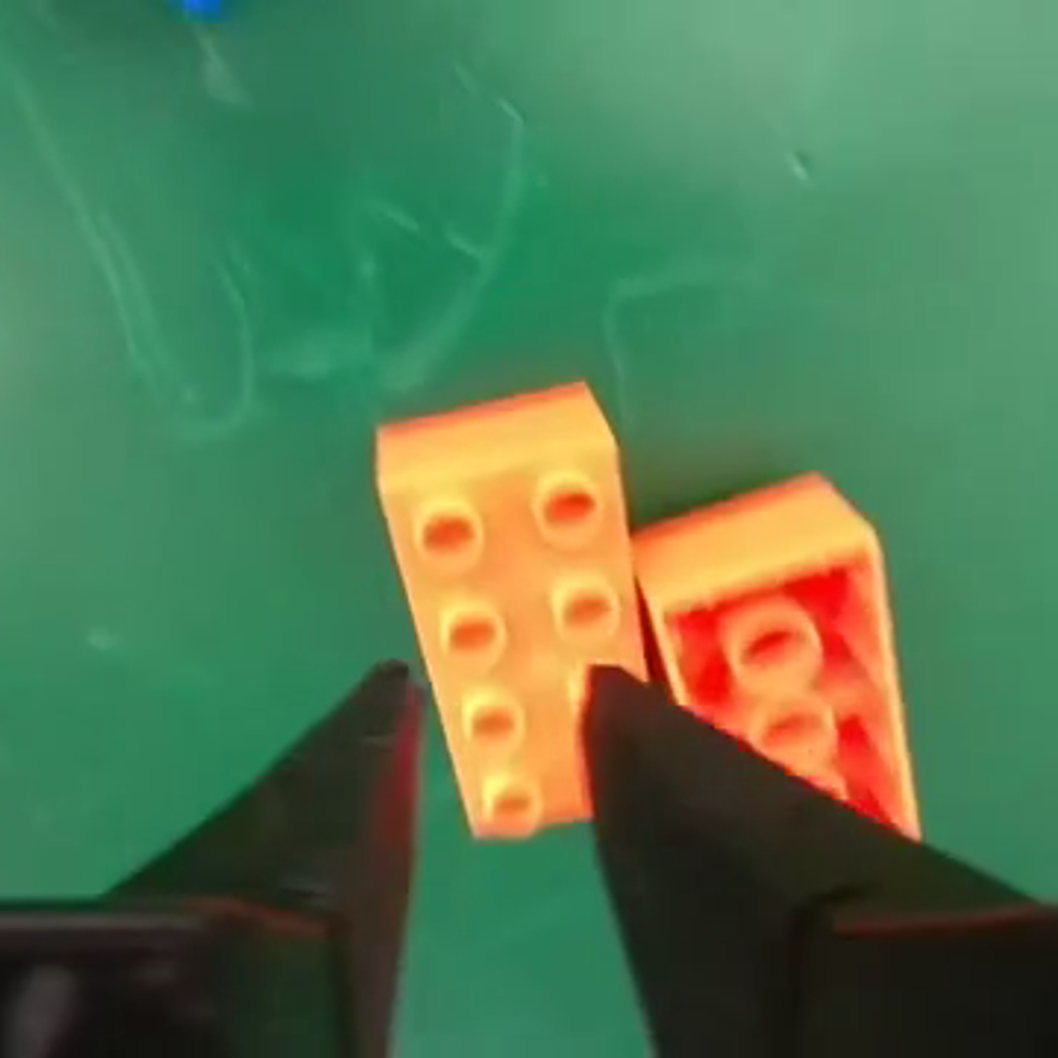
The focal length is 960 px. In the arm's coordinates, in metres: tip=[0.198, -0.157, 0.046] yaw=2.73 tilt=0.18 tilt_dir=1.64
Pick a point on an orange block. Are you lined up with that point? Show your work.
Orange block: at (501, 601)
Going straight down, the gripper lands at: (482, 615)
Gap right in the image ≈ 0.001 m
Gap up in the image ≈ 0.002 m
Image right, in the arm's axes = (cos(yaw), sin(yaw)) = (cos(2.73), sin(2.73)) = (-0.916, 0.400)
Image up, in the arm's axes = (-sin(yaw), cos(yaw)) = (-0.400, -0.916)
Move = gap right × image right + gap up × image up = 0.001 × (-0.916, 0.400) + 0.002 × (-0.400, -0.916) = (-0.002, -0.001) m
Target = tip + move = (0.198, -0.157) + (-0.002, -0.001) = (0.196, -0.158) m
Length of the move = √((-0.002)² + (-0.001)²) = 0.002 m
Lined up (within 0.02 m)? 0.002 < 0.02, so yes
